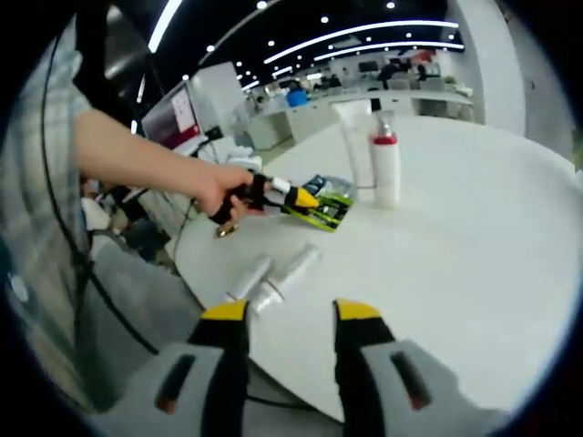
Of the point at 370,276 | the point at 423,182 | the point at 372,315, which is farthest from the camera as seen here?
the point at 423,182

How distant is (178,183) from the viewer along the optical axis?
22.2 cm

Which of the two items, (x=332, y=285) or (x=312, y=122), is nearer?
(x=332, y=285)

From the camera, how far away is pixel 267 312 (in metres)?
0.227

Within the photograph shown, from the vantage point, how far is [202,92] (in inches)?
137.00

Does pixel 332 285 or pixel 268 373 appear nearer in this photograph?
pixel 268 373

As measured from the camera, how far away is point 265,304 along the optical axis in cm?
21.7

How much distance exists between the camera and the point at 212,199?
26.8cm

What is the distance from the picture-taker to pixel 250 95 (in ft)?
15.099

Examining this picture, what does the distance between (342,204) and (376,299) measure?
0.654 feet

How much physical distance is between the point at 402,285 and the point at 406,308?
0.032 meters

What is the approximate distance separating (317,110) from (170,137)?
240.4cm

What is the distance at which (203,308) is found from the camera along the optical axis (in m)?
0.265

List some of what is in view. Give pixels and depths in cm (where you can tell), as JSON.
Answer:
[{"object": "white round bench", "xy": [455, 237], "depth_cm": 20.8}, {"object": "round white table", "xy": [474, 237]}]

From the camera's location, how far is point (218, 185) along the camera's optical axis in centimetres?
27.2

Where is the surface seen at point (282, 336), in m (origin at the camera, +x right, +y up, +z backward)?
(-0.011, -0.142, -0.194)

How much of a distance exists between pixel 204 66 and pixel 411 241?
527.2cm

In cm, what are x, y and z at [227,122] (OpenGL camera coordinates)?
(-155.5, 227.5, -399.6)
